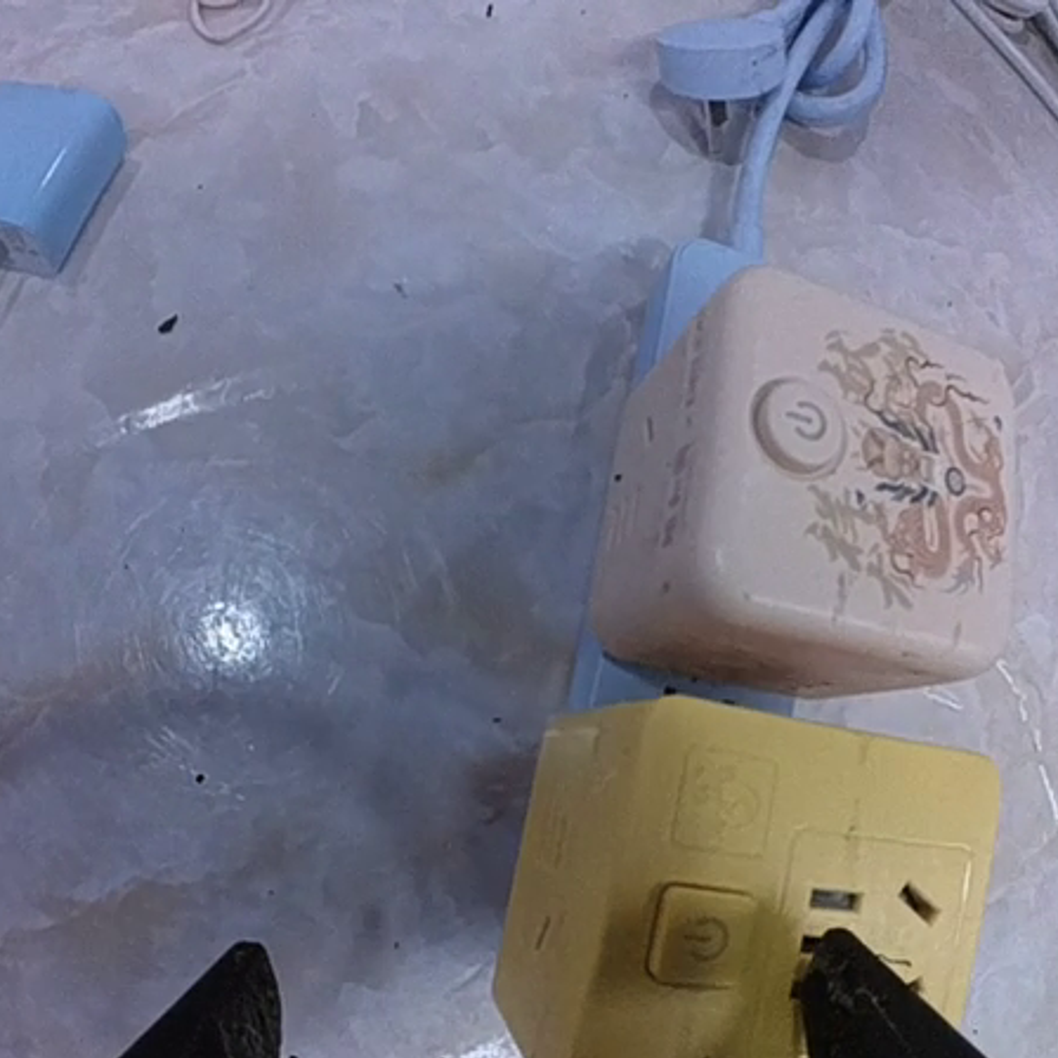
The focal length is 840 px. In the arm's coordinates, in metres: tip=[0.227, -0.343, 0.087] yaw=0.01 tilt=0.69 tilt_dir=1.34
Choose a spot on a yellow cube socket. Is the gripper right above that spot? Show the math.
Yellow cube socket: at (716, 874)
Going straight down, the gripper lands at: (494, 921)
Offset right in the picture ≈ 0.022 m
Offset up in the picture ≈ 0.013 m
Picture right, in the arm's axes = (cos(yaw), sin(yaw)) = (cos(0.01), sin(0.01)) = (1.000, 0.010)
Picture up, in the arm's axes = (-sin(yaw), cos(yaw)) = (-0.010, 1.000)
Move = offset right · picture right + offset up · picture up = 0.022 · (1.000, 0.010) + 0.013 · (-0.010, 1.000) = (0.022, 0.013) m
Goal = tip + move = (0.227, -0.343) + (0.022, 0.013) = (0.249, -0.330) m
Length of the move = √(0.022² + 0.013²) = 0.026 m
Lined up (within 0.02 m)? 0.026 ≥ 0.02, so no
